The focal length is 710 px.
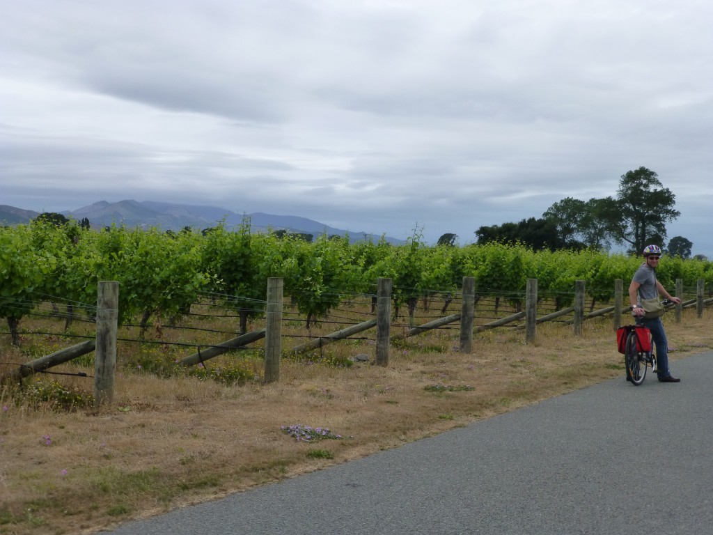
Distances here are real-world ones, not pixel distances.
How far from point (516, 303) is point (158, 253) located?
48.0 feet

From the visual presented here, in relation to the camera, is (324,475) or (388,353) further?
(388,353)

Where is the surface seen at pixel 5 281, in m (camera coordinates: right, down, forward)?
(-6.10, 0.25, 12.31)

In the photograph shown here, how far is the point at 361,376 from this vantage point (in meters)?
10.8

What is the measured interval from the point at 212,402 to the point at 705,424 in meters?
5.60

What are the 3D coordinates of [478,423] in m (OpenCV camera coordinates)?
(1.34, 1.72, 7.80)

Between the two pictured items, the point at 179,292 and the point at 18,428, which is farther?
the point at 179,292

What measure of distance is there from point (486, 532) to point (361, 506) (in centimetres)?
92

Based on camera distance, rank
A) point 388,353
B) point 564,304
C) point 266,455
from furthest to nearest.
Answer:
point 564,304
point 388,353
point 266,455

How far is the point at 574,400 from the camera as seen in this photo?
9.32 metres

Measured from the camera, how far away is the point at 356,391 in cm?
953

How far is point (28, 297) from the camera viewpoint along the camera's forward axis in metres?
13.7

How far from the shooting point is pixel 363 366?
1184cm

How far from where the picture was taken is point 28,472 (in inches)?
213

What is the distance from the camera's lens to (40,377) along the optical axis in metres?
8.99

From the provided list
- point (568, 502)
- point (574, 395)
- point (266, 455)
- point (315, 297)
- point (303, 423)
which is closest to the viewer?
point (568, 502)

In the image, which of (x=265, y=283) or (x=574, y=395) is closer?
(x=574, y=395)

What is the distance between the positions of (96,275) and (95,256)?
56 cm

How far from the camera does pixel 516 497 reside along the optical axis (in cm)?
517

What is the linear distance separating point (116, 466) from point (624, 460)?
4.31 meters

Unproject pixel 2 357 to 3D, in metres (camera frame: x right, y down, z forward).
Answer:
(-5.02, 1.28, 10.05)

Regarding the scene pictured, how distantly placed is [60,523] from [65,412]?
3241 mm

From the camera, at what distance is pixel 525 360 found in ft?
43.9
